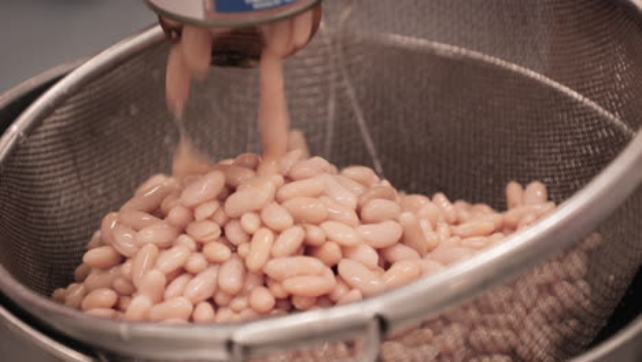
What is the longest dimension of the single white bean at [292, 268] in inches?
0.7 in
How far is the single white bean at [292, 268] located from the pile of white beans at [276, 243] in inches?
0.4 in
